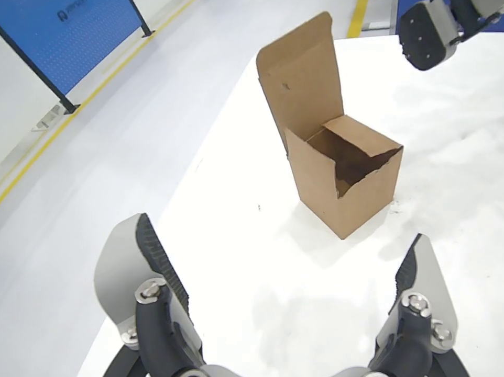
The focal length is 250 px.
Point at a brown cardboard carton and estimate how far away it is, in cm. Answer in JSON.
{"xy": [344, 167], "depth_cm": 29.3}
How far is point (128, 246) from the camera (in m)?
0.092
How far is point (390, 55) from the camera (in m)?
0.446
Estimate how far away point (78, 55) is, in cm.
210.9
